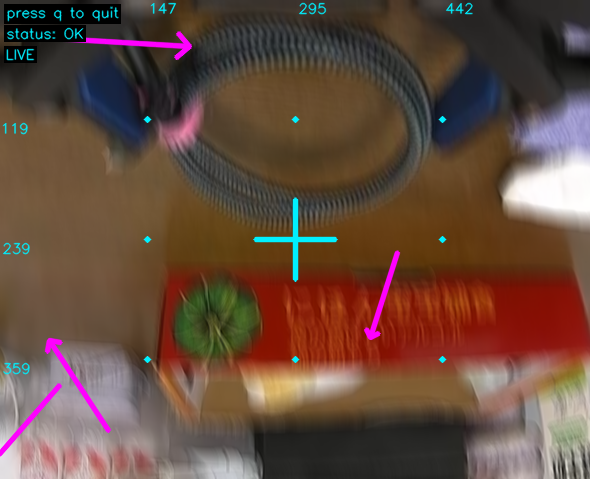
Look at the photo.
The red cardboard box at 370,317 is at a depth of 34 centimeters.
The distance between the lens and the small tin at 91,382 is 51 centimeters.
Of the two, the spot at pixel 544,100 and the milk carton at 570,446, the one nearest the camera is the spot at pixel 544,100.
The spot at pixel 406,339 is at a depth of 33 centimeters.
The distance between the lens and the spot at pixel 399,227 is 30 centimeters.
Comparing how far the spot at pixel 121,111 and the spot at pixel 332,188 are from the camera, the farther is the spot at pixel 332,188.
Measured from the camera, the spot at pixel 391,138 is 23 centimeters away.
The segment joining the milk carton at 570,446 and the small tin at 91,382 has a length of 59 centimeters.
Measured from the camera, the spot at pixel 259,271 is 35 centimeters away.
